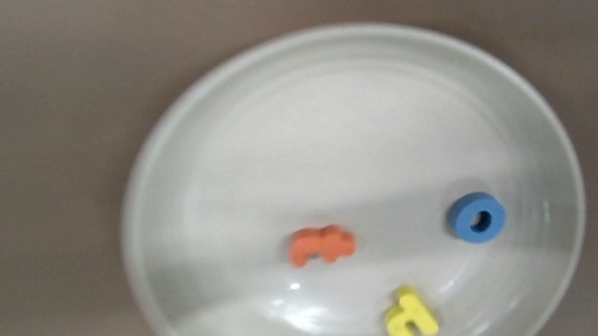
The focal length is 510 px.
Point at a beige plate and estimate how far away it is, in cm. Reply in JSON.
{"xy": [213, 146], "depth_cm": 21.1}
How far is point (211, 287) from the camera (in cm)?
24.3
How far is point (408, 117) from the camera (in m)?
0.216
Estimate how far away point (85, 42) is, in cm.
19.5
